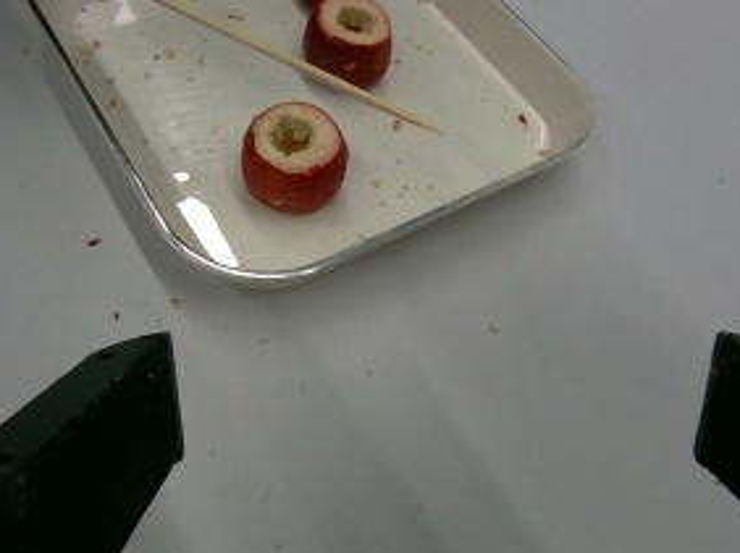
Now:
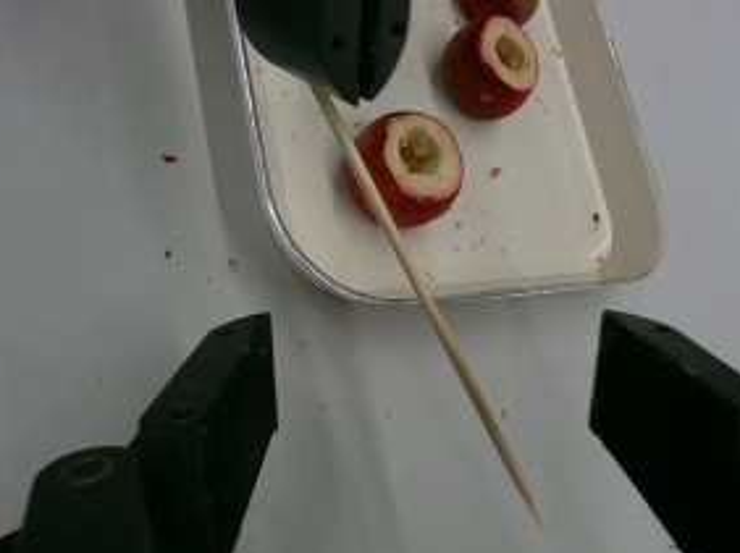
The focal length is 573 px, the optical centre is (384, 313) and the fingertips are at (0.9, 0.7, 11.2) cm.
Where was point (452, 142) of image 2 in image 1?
[319, 113]
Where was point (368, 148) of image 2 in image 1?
[245, 153]
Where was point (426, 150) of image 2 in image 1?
[303, 132]
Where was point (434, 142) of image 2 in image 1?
[303, 121]
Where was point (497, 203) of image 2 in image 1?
[409, 149]
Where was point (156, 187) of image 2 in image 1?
[89, 268]
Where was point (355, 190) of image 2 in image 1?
[256, 194]
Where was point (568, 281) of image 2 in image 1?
[499, 181]
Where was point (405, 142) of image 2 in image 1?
[280, 134]
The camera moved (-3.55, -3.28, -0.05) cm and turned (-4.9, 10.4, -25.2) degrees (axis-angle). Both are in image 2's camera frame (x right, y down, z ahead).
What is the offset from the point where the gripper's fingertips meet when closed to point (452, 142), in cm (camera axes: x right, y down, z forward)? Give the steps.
Match in image 1: (319, 113)
Lens distortion: small
Without the rotation = (319, 113) rotated by (4.9, -10.4, 25.2) degrees = (319, 20)
Disparity in x = 319 - 452 = -133 px
Pixels from centre = 319 - 384 = -65 px
Depth = (focal length * move right - pixels from centre * move ahead) / disparity = (573 * (-3.55) - (-65) * (-0.05)) / (-133) = (-2034.15 - 3.25) / (-133) = -2037.4 / (-133) = 15.3 cm
Right of the camera = (x - centre x) * depth / focal length = (452 - 384) * 15.3 / 573 = 1.8 cm
Down from the camera = (y - centre y) * depth / focal length = (142 - 313) * 15.3 / 573 = -4.6 cm
Offset = (right, down, depth) - fingertips = (1.8, -4.6, 15.3) - (0.9, 0.7, 11.2) = (0.9, -5.3, 4.1) cm
Between the fingers? no
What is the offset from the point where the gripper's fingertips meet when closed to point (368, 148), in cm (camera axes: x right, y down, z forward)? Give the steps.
Match in image 1: (245, 153)
Lens distortion: small
Without the rotation = (245, 153) rotated by (4.9, -10.4, 25.2) degrees = (228, 18)
Disparity in x = 228 - 368 = -140 px
Pixels from centre = 228 - 384 = -156 px
Depth = (focal length * move right - pixels from centre * move ahead) / disparity = (573 * (-3.55) - (-156) * (-0.05)) / (-140) = (-2034.15 - 7.8) / (-140) = -2041.95 / (-140) = 14.6 cm
Right of the camera = (x - centre x) * depth / focal length = (368 - 384) * 14.6 / 573 = -0.4 cm
Down from the camera = (y - centre y) * depth / focal length = (148 - 313) * 14.6 / 573 = -4.2 cm
Offset = (right, down, depth) - fingertips = (-0.4, -4.2, 14.6) - (0.9, 0.7, 11.2) = (-1.3, -4.9, 3.4) cm
Between the fingers? no
